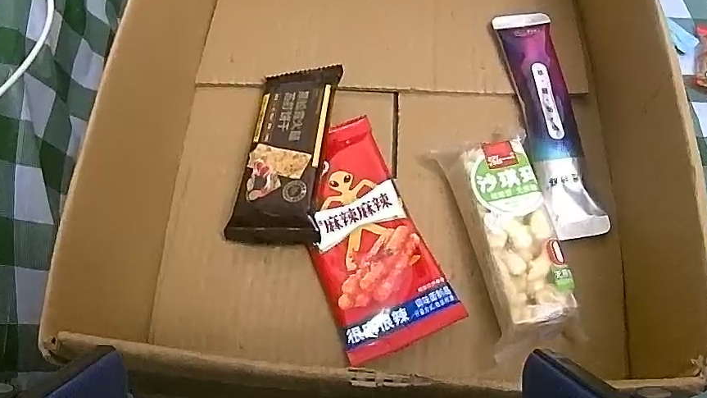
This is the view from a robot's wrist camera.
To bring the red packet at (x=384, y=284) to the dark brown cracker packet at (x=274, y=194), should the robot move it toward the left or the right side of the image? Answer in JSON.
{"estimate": "left"}
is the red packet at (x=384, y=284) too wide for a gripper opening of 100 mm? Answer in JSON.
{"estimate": false}
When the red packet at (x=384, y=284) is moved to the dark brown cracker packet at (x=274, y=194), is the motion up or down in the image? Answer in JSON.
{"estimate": "up"}
